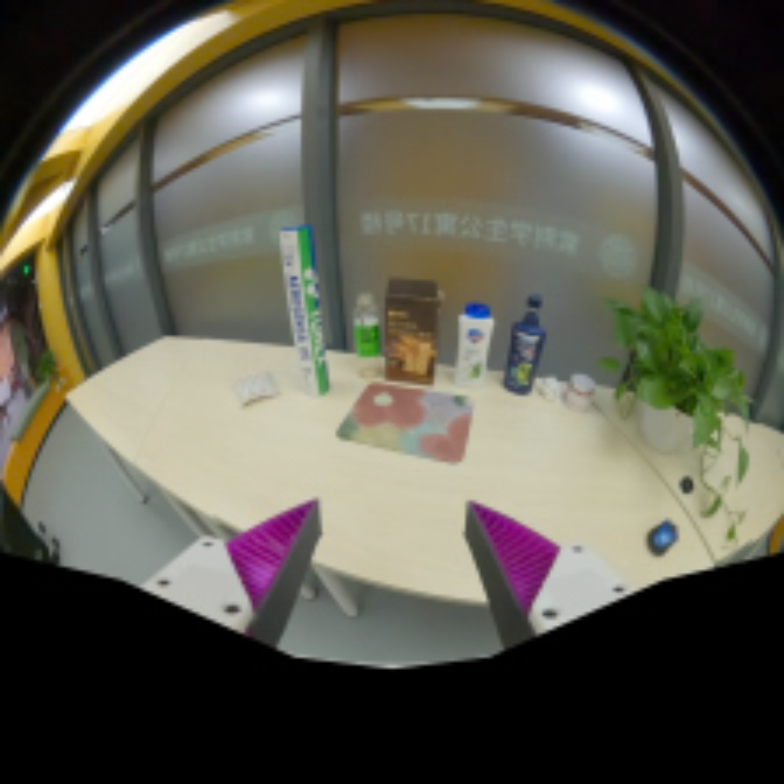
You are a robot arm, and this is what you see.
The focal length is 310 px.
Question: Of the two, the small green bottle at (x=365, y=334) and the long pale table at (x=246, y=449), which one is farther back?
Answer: I'd go with the small green bottle.

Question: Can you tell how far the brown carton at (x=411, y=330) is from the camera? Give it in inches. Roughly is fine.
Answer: 26 in.

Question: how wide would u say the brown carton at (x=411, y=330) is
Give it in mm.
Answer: My estimate is 110 mm.

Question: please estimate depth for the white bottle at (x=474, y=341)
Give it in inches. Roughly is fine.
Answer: About 26 in.

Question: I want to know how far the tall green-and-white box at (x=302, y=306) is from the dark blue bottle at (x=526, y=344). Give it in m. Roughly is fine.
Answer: Somewhere around 0.49 m.

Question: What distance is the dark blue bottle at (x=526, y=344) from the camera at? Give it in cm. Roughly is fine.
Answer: Looks like 63 cm.

